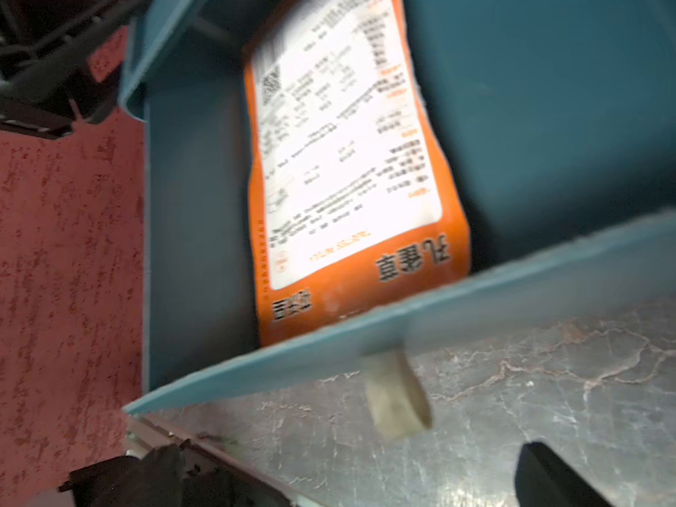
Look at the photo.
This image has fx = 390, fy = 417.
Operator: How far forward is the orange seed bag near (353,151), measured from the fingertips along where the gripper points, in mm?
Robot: 96 millimeters
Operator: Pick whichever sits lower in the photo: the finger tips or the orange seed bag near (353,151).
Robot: the finger tips
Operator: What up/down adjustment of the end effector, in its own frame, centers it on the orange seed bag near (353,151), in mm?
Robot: 51 millimeters up
